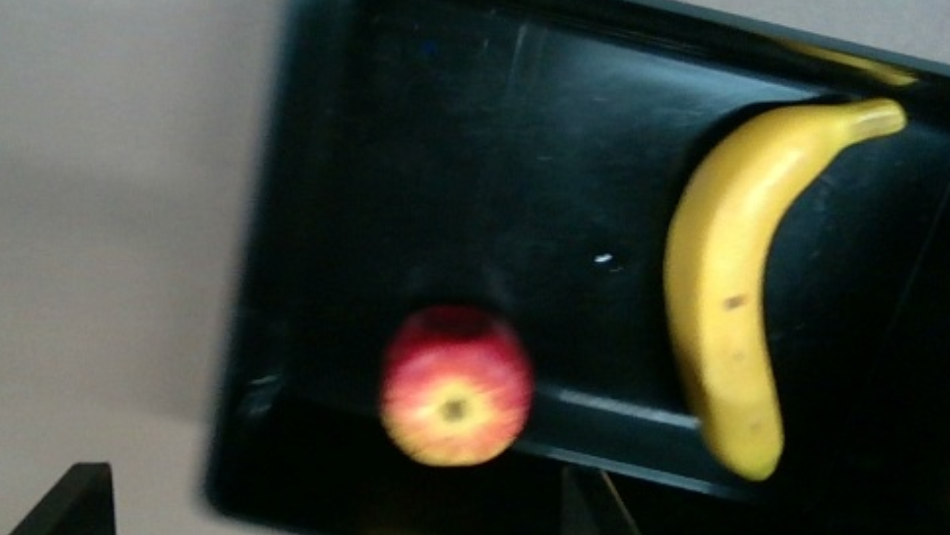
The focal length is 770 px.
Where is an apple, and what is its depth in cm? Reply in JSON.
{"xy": [455, 386], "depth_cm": 33.6}
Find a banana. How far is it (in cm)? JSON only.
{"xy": [730, 209], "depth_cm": 33.1}
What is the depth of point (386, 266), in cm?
38.8
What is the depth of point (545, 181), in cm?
37.2
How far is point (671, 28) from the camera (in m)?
0.303
